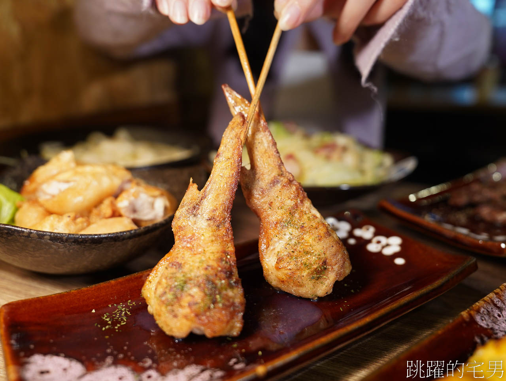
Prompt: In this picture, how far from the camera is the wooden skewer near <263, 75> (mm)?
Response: Roughly 332 mm from the viewpoint.

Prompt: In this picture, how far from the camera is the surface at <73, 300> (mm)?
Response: Roughly 317 mm from the viewpoint.

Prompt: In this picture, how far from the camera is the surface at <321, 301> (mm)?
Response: Roughly 335 mm from the viewpoint.

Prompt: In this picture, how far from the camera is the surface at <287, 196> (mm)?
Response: Roughly 340 mm from the viewpoint.

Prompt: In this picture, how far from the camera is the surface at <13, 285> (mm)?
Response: Roughly 370 mm from the viewpoint.

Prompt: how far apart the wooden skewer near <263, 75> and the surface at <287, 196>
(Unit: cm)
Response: roughly 6.7 cm

